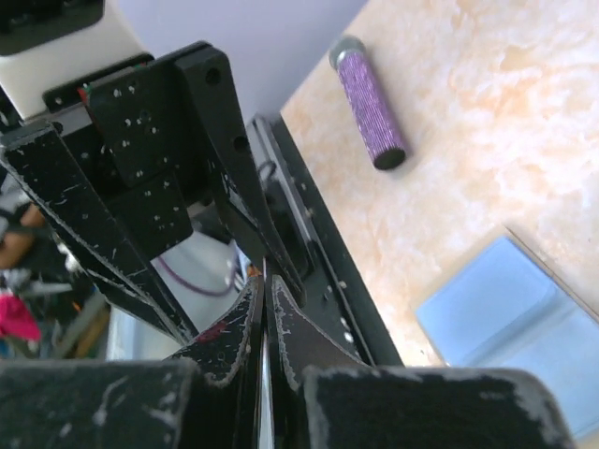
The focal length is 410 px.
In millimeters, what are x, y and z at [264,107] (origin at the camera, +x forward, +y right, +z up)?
(762, -67, 221)

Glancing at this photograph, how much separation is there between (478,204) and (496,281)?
0.075 m

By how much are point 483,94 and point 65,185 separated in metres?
0.381

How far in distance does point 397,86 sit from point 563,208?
0.262 metres

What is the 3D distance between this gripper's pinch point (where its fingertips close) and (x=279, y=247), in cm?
4.3

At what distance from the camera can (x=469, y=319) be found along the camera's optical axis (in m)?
0.314

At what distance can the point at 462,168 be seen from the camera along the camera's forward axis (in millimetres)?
383

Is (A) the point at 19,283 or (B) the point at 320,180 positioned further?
(A) the point at 19,283

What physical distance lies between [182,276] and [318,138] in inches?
13.96

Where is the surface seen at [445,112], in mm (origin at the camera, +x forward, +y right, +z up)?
(425, 150, 115)

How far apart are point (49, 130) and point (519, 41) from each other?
413 millimetres

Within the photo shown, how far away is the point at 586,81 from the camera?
329 mm

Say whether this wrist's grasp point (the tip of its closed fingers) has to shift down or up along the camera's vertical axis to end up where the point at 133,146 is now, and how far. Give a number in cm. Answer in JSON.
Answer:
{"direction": "up", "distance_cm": 5.7}

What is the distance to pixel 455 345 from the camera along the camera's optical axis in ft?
1.029

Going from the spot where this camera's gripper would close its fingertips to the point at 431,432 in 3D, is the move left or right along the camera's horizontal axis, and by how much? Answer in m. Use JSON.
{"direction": "right", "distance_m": 0.022}

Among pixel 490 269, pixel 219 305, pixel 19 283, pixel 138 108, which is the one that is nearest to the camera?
pixel 138 108

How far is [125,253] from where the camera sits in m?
0.163

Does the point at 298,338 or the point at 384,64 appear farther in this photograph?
the point at 384,64

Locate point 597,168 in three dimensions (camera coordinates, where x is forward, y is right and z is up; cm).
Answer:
(29.8, 21.2, 4.0)

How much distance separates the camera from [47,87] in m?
0.154

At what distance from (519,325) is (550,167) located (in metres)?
0.126

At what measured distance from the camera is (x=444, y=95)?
43.7 centimetres

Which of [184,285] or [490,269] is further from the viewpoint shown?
[184,285]

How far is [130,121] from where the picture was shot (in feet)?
0.561

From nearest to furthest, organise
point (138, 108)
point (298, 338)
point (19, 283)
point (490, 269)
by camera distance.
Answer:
point (298, 338), point (138, 108), point (490, 269), point (19, 283)

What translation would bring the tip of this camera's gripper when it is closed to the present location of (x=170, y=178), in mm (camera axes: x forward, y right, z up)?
(51, -52, 45)

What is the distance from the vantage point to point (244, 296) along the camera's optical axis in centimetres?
11.5
